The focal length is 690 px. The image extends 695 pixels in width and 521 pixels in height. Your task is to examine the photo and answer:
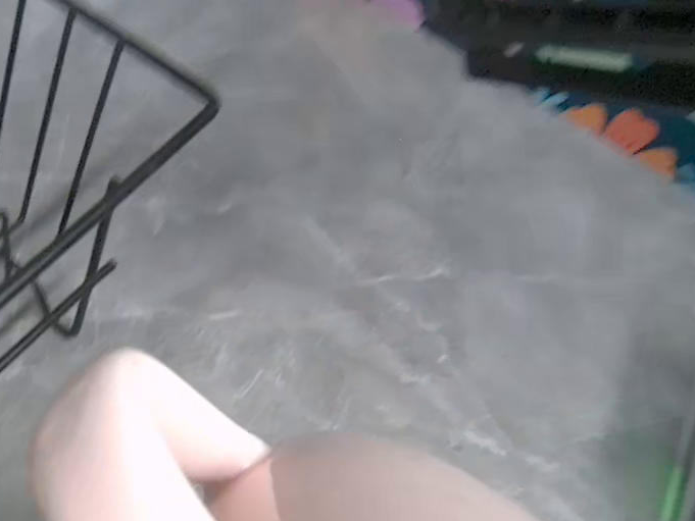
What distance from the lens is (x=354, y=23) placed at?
0.593 metres

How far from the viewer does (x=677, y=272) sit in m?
0.533

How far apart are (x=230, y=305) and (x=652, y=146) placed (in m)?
0.396

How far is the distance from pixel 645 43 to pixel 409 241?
0.917 feet

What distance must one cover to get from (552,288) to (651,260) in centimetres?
9.2

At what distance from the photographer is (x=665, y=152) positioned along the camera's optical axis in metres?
0.629

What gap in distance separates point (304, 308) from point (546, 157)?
25.3 cm

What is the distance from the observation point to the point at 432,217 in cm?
47.8

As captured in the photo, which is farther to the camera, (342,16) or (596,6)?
(342,16)

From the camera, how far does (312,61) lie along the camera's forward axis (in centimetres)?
54.0

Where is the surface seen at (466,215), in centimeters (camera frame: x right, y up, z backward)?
(7.1, 2.3, -49.3)

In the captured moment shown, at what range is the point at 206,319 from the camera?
1.171ft

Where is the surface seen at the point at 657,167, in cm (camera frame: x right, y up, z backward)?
(22.0, 5.6, -61.2)

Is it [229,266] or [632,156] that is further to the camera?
[632,156]

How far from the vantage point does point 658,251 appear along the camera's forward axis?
1.777 feet

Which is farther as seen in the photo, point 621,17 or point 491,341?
point 491,341

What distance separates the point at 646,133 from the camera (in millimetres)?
623
